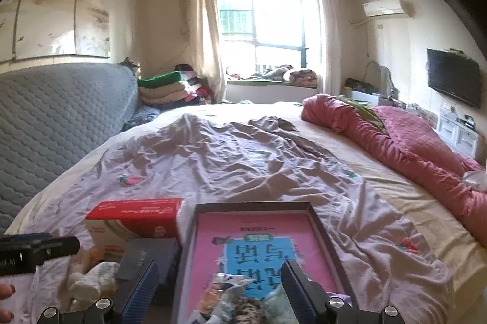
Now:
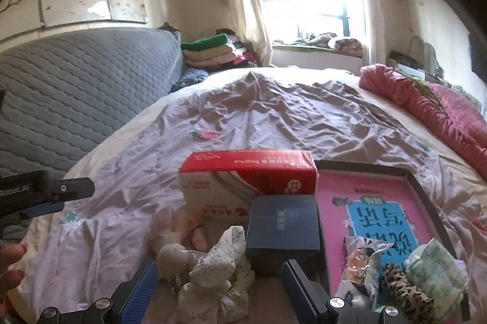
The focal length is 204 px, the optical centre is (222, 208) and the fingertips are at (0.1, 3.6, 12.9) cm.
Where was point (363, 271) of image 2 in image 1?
[213, 304]
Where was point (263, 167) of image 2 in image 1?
[138, 216]
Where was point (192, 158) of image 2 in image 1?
[97, 207]
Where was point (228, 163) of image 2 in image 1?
[117, 213]
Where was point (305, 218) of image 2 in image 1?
[161, 258]
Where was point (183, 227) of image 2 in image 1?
[86, 261]
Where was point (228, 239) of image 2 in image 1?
[95, 271]
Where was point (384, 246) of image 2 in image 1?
[245, 281]
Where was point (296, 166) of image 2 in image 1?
[162, 215]
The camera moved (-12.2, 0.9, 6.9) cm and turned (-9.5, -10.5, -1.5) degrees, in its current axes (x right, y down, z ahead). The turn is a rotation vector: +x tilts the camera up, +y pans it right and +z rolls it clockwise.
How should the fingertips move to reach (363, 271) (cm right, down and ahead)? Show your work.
Same point in image 1: (213, 304)
Lens distortion: too large to triangulate
Depth ≈ 17.2 cm
Right of the camera ≈ 15.2 cm
Down from the camera ≈ 6.8 cm
From the fingertips = (right, down, depth) - fingertips = (15.2, 6.8, 17.2) - (0.1, 3.6, 12.9) = (15.1, 3.2, 4.3) cm
Would the fingertips close on that exact spot? no
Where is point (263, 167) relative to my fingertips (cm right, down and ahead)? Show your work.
Same point in image 1: (138, 216)
Lens distortion: too large to triangulate
Depth ≈ 23.9 cm
Right of the camera ≈ 5.0 cm
Down from the camera ≈ -5.0 cm
From the fingertips = (right, down, depth) - fingertips = (5.0, -5.0, 23.9) - (0.1, 3.6, 12.9) = (4.9, -8.6, 11.0) cm
Would the fingertips close on that exact spot? no
